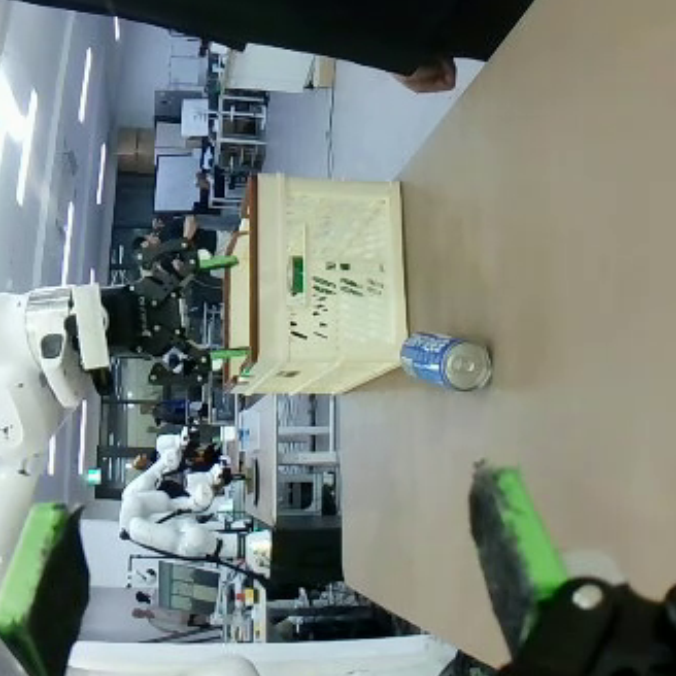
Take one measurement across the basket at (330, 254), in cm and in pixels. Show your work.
True size: about 17.7 cm
Edge pixels: (255, 283), (405, 294)
Size in pixels = sqrt((405 - 255)^2 + (294 - 283)^2) = 150 px
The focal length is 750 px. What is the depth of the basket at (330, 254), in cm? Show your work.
Depth = focal length * true size / size in pixels = 750 * 17.7 / 150 = 88.5 cm
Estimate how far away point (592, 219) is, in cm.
49.2
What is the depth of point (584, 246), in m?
0.505
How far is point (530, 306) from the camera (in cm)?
58.9
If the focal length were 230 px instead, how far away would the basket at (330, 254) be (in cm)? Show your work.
Depth = focal length * true size / size in pixels = 230 * 17.7 / 150 = 27.1 cm
